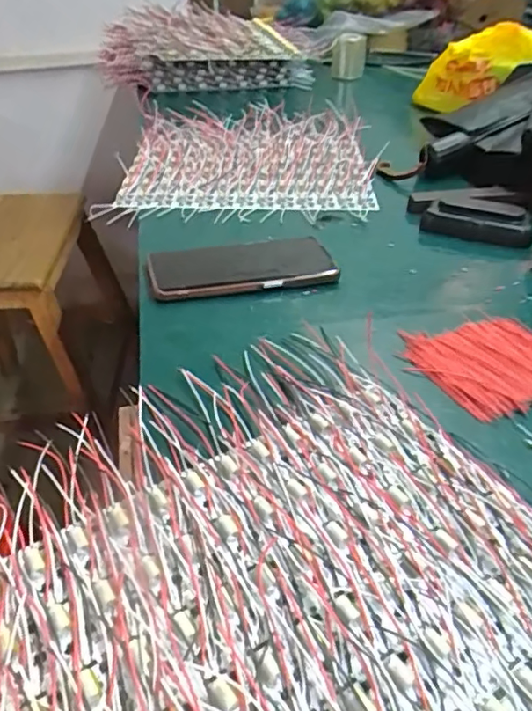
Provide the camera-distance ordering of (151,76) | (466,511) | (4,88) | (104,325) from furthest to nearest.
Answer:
(104,325), (4,88), (151,76), (466,511)

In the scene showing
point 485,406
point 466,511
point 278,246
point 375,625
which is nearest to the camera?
point 375,625

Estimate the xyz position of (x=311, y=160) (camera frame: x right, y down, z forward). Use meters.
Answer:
(0.056, -0.238, 0.711)

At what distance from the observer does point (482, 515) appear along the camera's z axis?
1.006 ft

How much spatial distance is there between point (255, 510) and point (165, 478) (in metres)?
0.06

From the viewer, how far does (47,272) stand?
1.10 meters

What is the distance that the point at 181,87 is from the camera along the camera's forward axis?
3.185 ft

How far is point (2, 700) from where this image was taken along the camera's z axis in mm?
232

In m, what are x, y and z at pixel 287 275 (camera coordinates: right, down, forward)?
(0.019, -0.069, 0.500)

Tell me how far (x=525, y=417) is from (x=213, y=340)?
228mm

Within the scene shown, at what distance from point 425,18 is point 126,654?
1.09 m

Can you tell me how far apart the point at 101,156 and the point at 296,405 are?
107.8cm

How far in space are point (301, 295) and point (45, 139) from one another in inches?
41.78

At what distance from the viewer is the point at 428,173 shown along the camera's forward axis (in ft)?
2.19

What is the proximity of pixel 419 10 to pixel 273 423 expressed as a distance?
908 mm

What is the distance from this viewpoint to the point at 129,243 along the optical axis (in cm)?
140.6

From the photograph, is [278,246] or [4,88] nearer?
[278,246]

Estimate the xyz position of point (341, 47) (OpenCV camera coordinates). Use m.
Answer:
(0.126, -0.511, 0.974)

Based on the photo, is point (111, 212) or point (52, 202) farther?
point (52, 202)

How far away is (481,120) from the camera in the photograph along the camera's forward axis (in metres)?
0.67

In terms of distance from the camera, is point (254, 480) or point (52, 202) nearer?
point (254, 480)

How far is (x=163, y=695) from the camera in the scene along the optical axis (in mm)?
232

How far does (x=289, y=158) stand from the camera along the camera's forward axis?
72.1 cm
